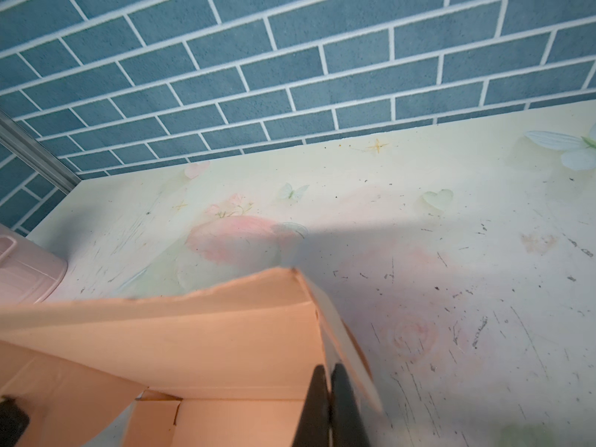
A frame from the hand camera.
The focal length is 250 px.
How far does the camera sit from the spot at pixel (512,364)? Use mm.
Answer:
172 mm
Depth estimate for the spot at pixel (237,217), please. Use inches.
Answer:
15.1 in
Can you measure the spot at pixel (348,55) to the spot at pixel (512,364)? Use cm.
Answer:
38.0 cm
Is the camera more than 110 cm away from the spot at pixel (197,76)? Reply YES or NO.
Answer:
NO
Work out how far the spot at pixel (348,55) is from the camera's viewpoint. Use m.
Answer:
0.356 m
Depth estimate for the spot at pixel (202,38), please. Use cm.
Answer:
38.4 cm
